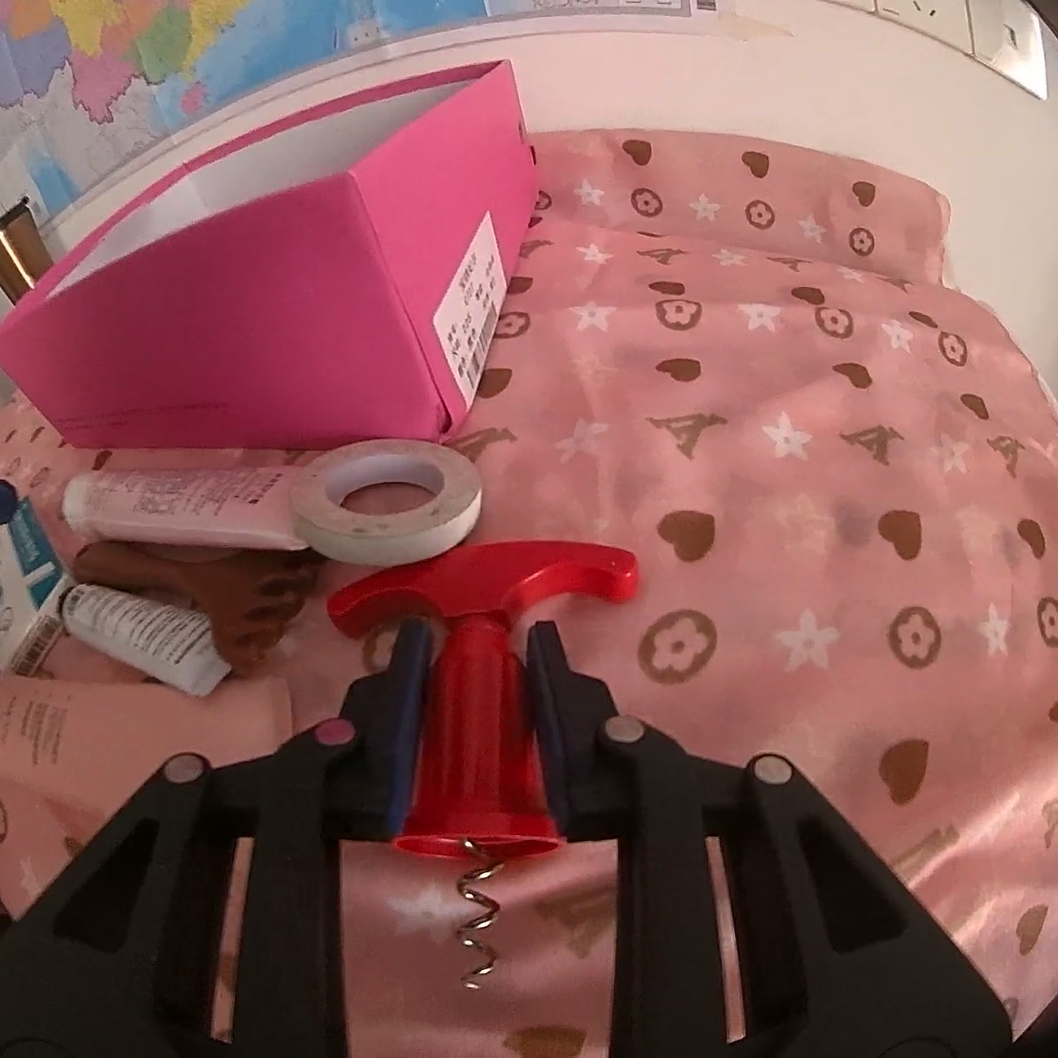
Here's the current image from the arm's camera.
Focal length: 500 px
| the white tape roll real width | 0.058 m. |
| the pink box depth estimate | 0.125 m. |
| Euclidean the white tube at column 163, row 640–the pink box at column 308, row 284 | 0.118 m. |
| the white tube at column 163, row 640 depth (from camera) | 0.134 m. |
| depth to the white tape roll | 0.134 m. |
